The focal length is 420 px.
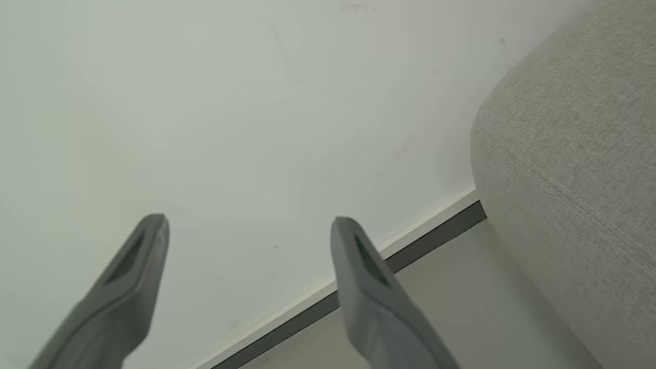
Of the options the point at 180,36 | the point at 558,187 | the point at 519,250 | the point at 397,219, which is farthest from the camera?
the point at 397,219

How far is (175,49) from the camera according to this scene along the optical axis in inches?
23.12

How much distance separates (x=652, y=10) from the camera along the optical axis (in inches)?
12.81

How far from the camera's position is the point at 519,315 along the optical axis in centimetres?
62.6

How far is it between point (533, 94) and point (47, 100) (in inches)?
25.39

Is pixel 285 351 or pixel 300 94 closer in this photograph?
pixel 300 94

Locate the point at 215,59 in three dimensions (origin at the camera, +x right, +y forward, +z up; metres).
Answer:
(-0.166, 0.602, 0.185)

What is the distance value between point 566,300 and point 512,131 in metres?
0.139

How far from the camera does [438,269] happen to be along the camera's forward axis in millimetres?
778

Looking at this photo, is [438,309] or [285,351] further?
[285,351]

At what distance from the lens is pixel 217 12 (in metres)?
0.574

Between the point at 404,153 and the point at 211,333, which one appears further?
the point at 211,333

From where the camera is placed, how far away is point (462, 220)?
787 millimetres

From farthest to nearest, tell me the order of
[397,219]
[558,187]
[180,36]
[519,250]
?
1. [397,219]
2. [180,36]
3. [519,250]
4. [558,187]

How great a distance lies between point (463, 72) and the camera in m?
0.665

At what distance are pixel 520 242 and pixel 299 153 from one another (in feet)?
1.274

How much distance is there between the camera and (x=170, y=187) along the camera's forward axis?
2.253ft

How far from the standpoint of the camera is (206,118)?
0.640 meters

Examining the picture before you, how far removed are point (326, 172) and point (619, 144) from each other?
465mm

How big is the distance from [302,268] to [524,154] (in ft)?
1.726

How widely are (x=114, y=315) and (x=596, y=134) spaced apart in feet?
1.043

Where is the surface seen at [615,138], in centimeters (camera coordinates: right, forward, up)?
(17.7, 28.8, 2.8)

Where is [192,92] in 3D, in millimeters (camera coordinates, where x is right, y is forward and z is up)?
(-208, 619, 142)
